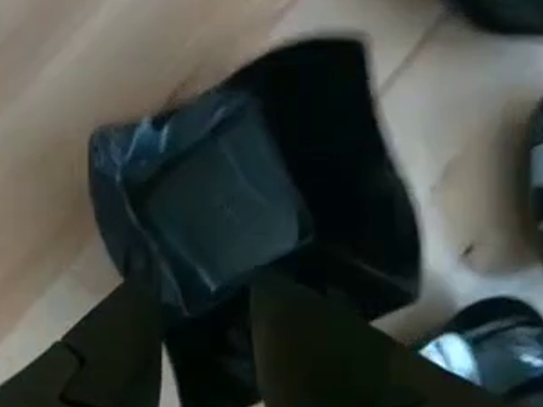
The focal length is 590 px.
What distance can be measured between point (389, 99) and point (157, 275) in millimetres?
118

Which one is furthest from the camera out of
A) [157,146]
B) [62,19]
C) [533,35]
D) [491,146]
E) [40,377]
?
[491,146]

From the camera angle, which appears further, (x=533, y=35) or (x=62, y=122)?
(x=533, y=35)

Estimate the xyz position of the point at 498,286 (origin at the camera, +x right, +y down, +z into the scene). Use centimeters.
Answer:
(8.8, 3.3, 25.6)

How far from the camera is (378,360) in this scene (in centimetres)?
7.3

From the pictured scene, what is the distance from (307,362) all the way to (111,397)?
0.096ft

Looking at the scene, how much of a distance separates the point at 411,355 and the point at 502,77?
7.52 inches

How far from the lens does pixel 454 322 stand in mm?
224

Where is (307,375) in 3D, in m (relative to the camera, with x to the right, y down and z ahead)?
(0.004, 0.023, 0.080)

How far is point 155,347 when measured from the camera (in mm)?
85

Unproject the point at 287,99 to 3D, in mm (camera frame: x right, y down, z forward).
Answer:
(3, -25, 144)

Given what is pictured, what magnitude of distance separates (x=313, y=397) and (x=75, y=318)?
110 millimetres

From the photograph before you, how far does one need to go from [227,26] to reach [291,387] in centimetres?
12.5

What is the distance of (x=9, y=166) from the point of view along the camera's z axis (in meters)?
0.152

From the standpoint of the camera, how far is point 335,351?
0.245 ft

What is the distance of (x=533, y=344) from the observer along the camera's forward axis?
0.227 meters

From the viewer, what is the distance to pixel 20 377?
0.201 feet

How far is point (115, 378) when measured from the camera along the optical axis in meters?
0.063

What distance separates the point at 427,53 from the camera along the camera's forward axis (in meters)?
0.222

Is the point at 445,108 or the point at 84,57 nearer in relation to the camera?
the point at 84,57

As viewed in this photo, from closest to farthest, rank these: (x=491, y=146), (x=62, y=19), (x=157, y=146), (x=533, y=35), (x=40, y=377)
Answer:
(x=40, y=377) < (x=157, y=146) < (x=62, y=19) < (x=533, y=35) < (x=491, y=146)

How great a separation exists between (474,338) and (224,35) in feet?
0.441
